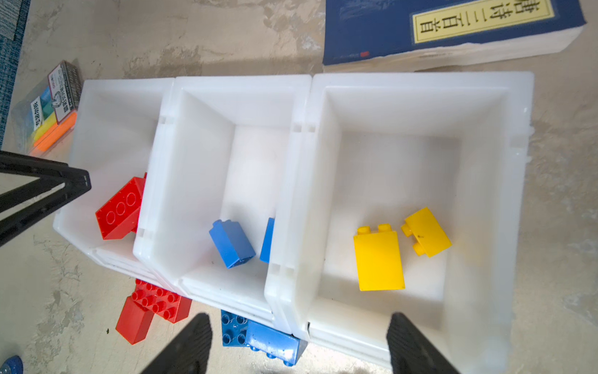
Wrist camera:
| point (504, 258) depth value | 12.0 cm |
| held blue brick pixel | No held blue brick in view |
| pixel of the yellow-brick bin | (489, 203) |
